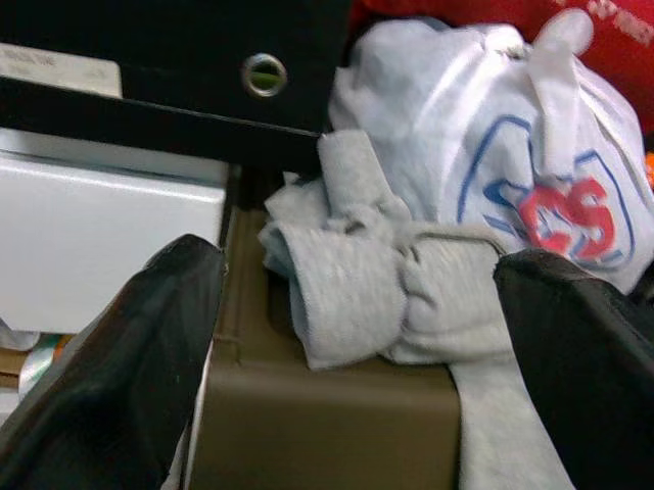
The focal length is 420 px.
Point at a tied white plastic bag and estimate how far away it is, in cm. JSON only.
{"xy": [496, 133], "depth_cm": 29.4}
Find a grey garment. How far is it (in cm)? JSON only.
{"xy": [16, 341], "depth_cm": 37.1}
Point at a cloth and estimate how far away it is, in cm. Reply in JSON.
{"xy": [395, 286], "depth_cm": 19.2}
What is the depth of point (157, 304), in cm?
6.7
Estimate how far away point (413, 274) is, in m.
0.188
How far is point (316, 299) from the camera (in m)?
0.184
